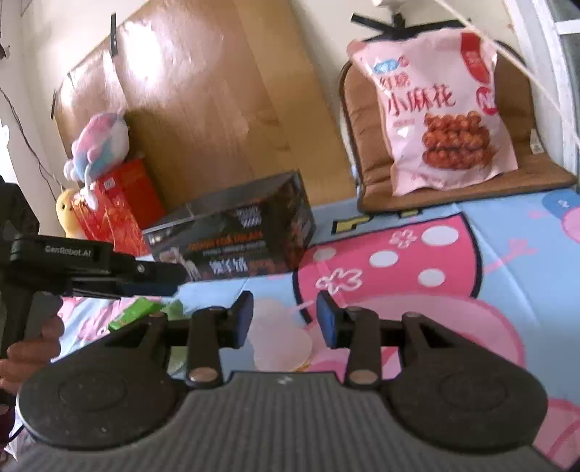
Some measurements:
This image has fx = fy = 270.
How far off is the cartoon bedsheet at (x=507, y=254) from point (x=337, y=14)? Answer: 0.422 m
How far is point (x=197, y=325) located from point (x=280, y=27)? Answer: 0.452 m
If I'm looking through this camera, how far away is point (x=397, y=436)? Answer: 0.037 m
